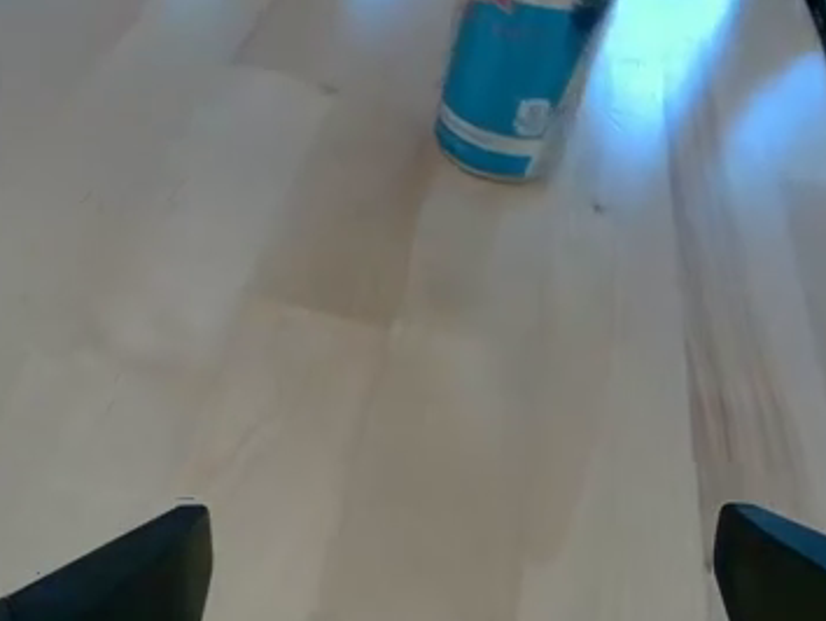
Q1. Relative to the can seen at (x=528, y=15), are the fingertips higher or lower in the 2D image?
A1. Lower

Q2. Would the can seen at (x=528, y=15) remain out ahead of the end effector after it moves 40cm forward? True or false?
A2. False

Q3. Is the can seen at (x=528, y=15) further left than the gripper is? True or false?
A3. False

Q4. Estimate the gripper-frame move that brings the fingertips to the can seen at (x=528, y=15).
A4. Right by 3.6cm, up by 9.1cm and forward by 17.4cm

